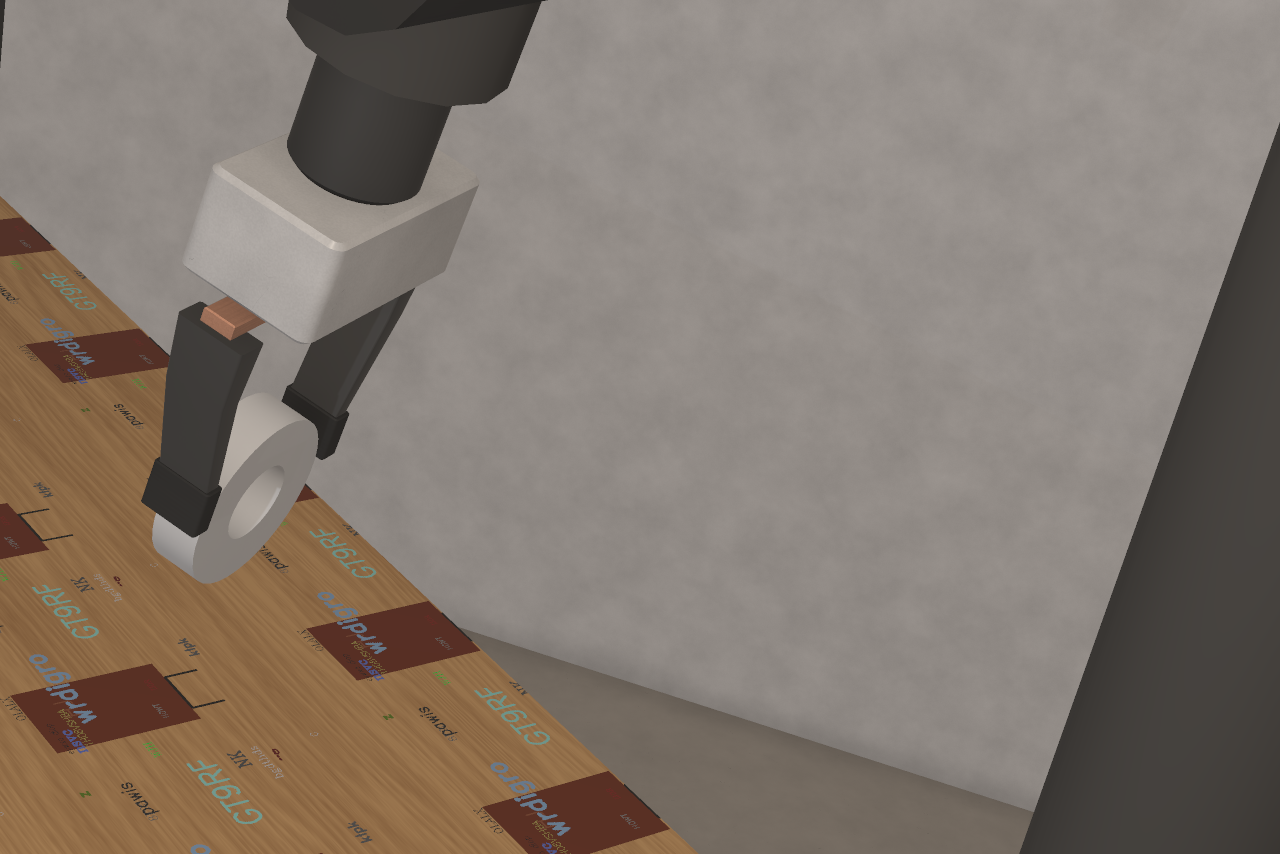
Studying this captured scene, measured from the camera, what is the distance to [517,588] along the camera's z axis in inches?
121.84

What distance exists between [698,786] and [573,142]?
0.715 meters

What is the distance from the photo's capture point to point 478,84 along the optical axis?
2.842 ft

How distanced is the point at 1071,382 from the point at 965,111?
0.310m

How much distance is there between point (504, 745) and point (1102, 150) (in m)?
1.516

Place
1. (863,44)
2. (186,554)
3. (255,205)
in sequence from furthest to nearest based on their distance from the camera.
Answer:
(863,44) > (186,554) > (255,205)

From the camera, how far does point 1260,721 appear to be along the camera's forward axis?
68.5 cm

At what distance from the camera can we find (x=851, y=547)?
294.9 cm

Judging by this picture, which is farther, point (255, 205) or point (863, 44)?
point (863, 44)

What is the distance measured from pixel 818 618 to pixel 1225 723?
2312 mm

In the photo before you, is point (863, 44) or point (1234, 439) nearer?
point (1234, 439)

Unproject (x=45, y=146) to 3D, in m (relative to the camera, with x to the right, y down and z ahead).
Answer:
(-0.673, -0.318, 3.039)

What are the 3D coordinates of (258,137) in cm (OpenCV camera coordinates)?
(-42.0, -31.9, 295.6)

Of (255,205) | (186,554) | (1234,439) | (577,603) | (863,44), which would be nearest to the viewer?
(1234,439)

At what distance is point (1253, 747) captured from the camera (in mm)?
689

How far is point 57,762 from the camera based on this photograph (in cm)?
125.8

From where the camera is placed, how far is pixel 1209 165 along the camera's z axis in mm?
2663

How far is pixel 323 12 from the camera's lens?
83.3cm

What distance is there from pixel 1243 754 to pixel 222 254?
0.384 m

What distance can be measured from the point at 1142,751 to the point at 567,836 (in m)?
0.608

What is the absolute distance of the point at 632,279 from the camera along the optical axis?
2895 millimetres

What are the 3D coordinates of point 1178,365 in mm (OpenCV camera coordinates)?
(553, -63, 2756)

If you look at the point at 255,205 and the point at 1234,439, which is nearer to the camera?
the point at 1234,439
